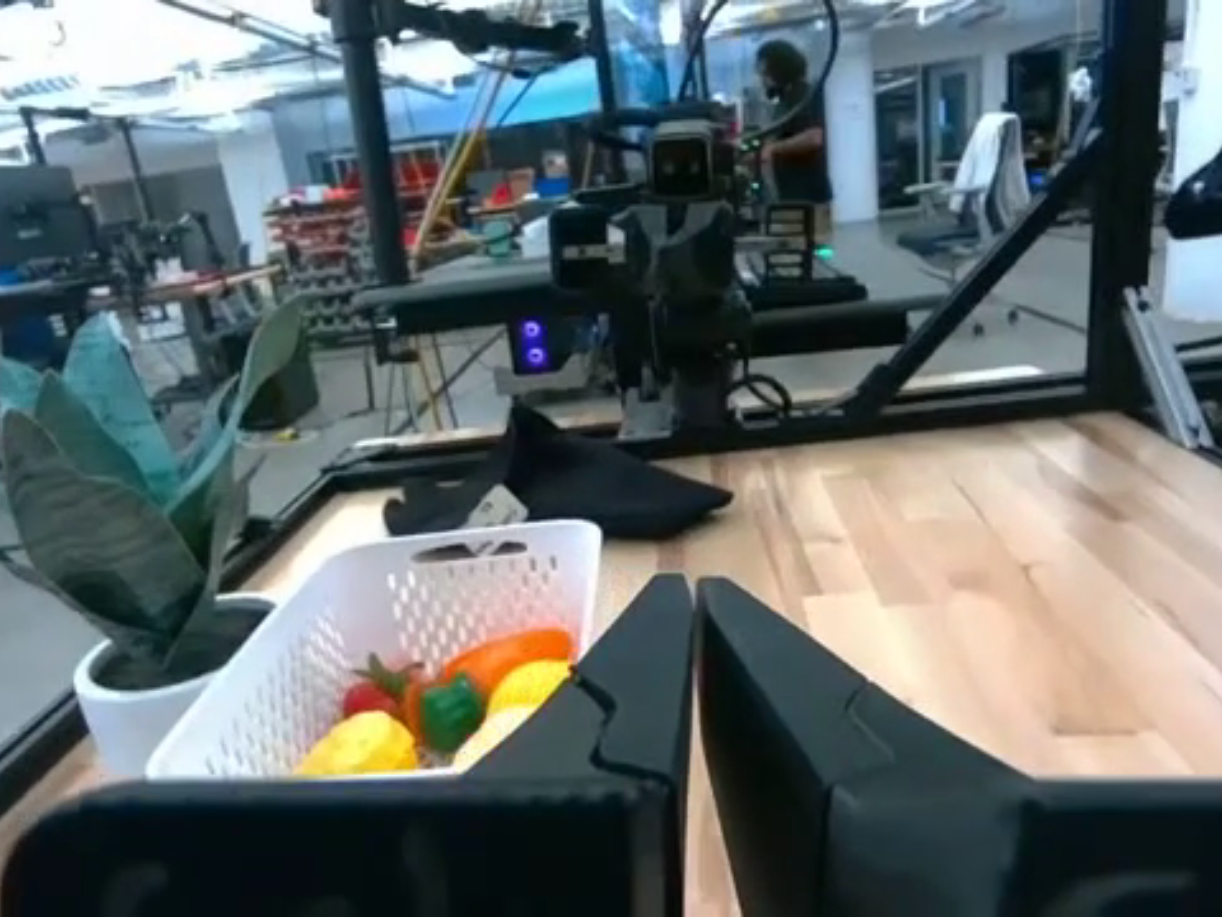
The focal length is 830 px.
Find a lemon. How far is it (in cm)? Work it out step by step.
Pixel: (367, 747)
Edges: (314, 747), (413, 739)
Size in pixels = sqrt((413 - 314)**2 + (747 - 739)**2) = 99 px
True size ~ 4.5 cm
Depth = focal length * true size / size in pixels = 830 * 4.5 / 99 = 37.7 cm
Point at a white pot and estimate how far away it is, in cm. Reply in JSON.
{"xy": [131, 717], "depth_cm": 41.5}
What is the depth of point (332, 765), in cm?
36.3
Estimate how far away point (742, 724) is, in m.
0.08
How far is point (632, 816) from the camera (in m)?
0.04
